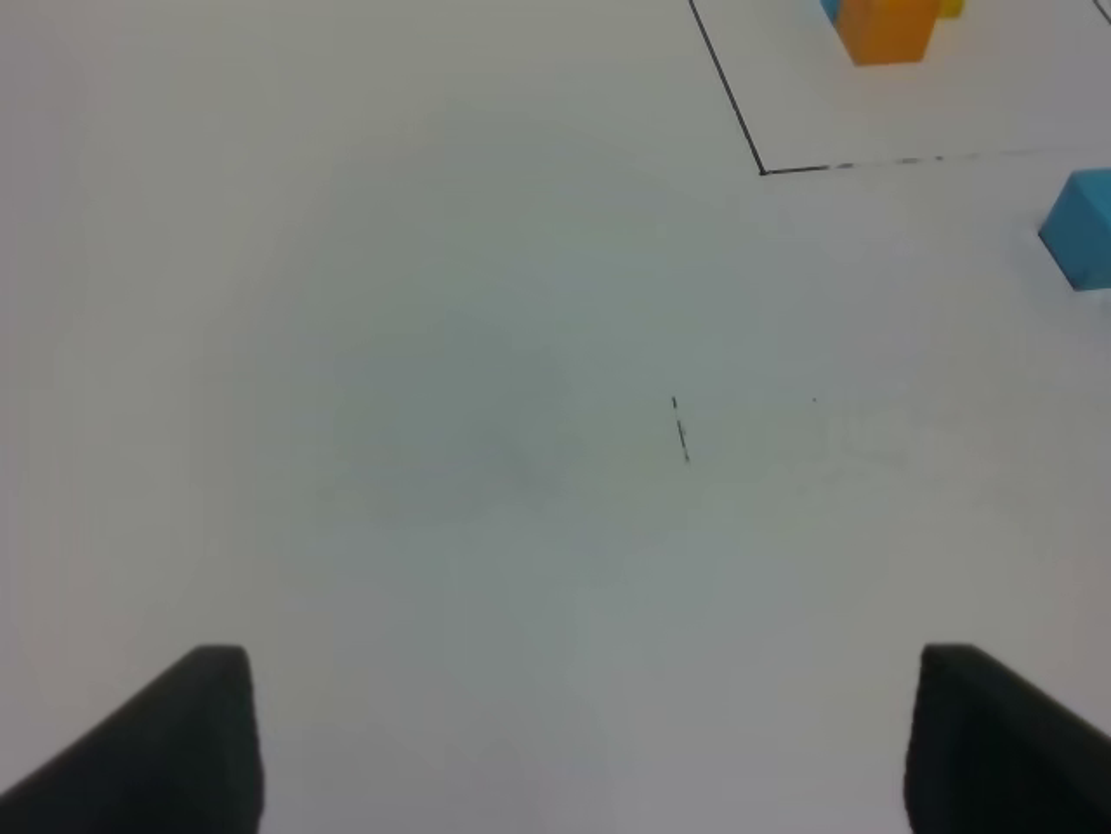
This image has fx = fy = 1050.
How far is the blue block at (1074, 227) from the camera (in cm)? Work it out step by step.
Actual size ≈ 5.3 cm
Edge pixels: (1074, 172), (1074, 289)
Size in pixels = 289 − 172 = 117 px
Depth = focal length × actual size ÷ size in pixels = 1050 × 5.3 ÷ 117 = 47.6 cm
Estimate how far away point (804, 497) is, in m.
0.422
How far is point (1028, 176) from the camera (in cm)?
54.1
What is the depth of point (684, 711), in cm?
36.7
